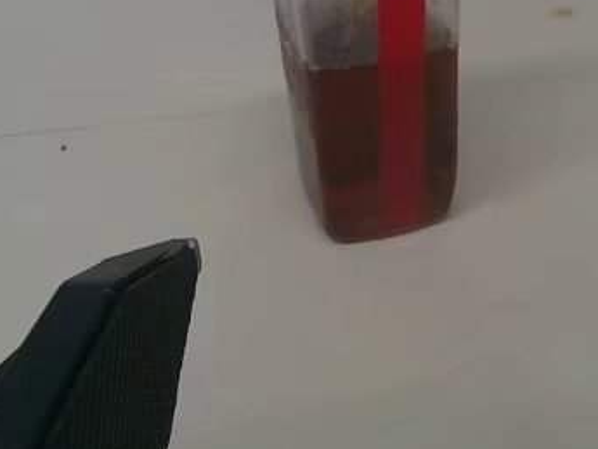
depth reading for point (387, 9) ... 16.9 cm
more distant: point (432, 108) or point (45, 378) ... point (432, 108)
depth reading for point (153, 311) ... 8.7 cm
depth of point (106, 293) ... 7.8 cm
